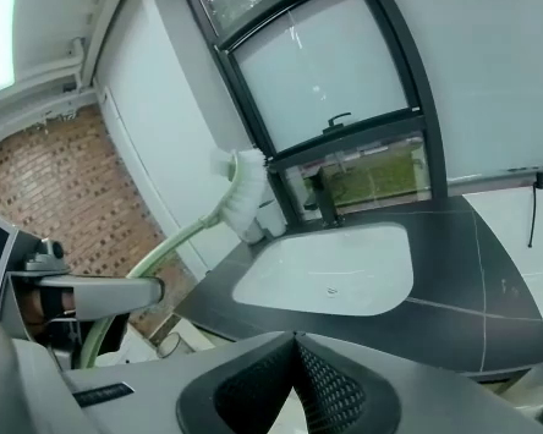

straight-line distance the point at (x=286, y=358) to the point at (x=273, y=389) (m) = 0.017
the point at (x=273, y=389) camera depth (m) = 0.067
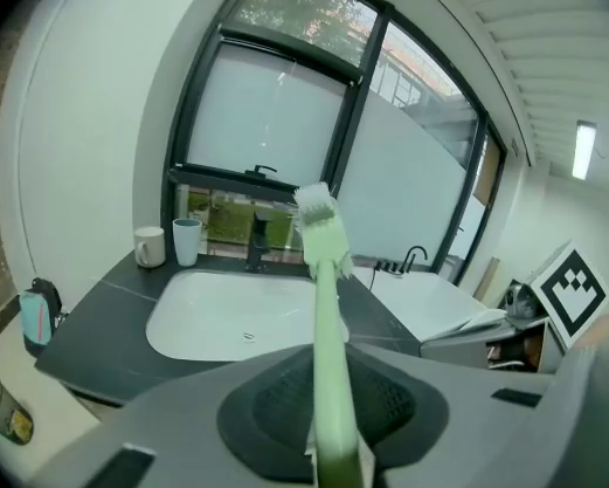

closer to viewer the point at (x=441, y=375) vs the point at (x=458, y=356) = point at (x=441, y=375)
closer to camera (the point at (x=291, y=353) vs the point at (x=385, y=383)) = point at (x=385, y=383)
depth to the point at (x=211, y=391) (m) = 0.052
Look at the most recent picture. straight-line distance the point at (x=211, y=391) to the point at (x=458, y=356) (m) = 0.200
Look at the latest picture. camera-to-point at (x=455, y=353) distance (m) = 0.114
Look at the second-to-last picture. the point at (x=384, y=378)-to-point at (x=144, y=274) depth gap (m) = 0.117
